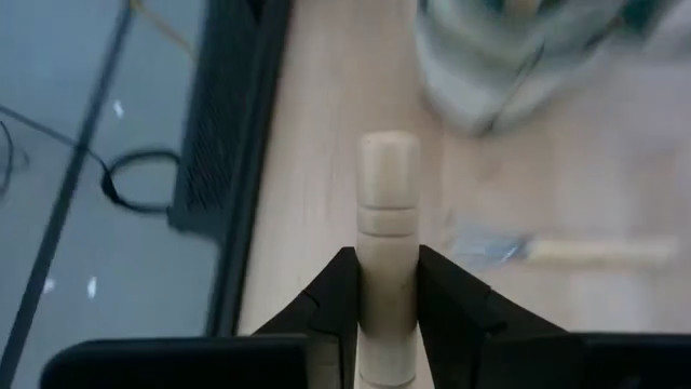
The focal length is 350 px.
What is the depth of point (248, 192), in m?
0.298
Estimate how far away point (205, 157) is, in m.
0.316
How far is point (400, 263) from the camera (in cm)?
8.9
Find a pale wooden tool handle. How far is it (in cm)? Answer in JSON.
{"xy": [387, 247], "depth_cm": 8.9}
